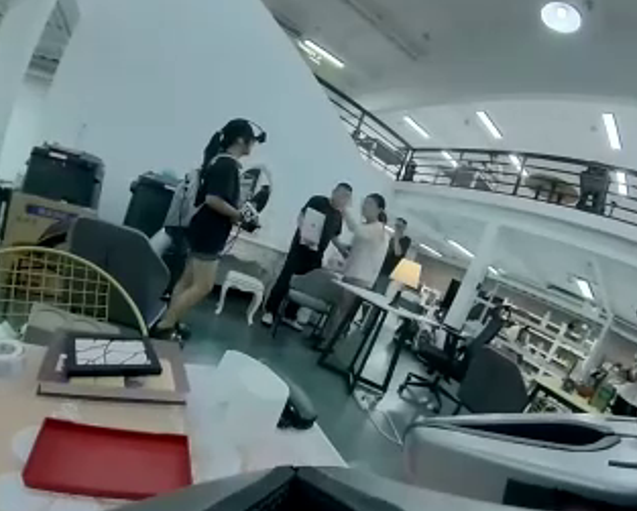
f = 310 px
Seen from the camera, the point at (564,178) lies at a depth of 3.74 metres.
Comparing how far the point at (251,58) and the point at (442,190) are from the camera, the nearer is the point at (251,58).
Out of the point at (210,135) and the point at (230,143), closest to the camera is the point at (230,143).
